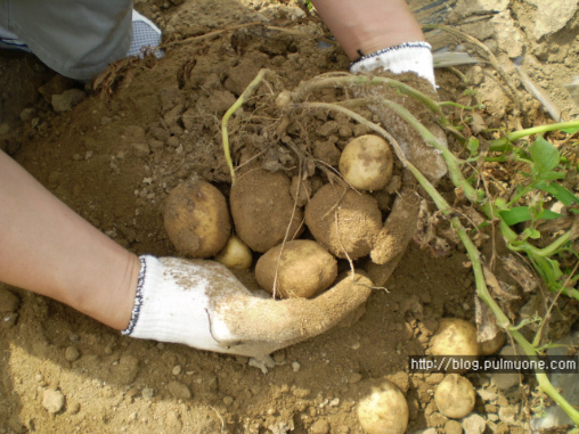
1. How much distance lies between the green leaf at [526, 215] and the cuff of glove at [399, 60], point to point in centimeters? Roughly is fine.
approximately 19 cm
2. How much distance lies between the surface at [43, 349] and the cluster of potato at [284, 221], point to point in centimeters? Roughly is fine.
approximately 24 cm
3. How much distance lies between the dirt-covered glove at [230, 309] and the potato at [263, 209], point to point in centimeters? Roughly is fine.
approximately 9 cm
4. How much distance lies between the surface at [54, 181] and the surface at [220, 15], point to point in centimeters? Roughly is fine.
approximately 26 cm
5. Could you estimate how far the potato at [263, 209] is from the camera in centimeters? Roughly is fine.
approximately 58 cm
